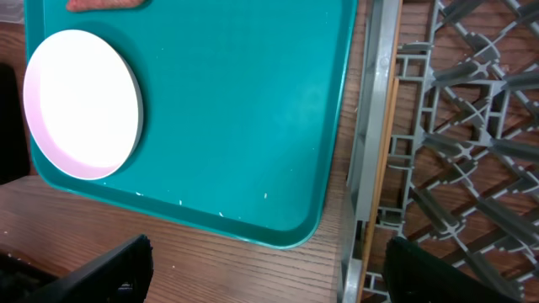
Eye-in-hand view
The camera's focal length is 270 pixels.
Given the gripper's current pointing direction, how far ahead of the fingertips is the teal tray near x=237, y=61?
23.8 cm more.
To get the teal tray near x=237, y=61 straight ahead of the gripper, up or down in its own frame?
In the end effector's frame, pointing straight at the teal tray near x=237, y=61 requires the gripper to move up.
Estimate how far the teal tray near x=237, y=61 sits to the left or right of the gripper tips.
For the teal tray near x=237, y=61: 3.4 cm to the left.
